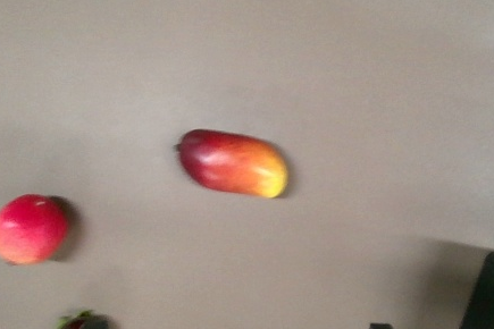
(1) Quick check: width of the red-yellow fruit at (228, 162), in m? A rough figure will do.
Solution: 0.06
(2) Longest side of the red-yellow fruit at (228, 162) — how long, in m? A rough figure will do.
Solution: 0.11
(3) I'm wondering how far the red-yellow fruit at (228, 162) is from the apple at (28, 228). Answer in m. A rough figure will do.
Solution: 0.23
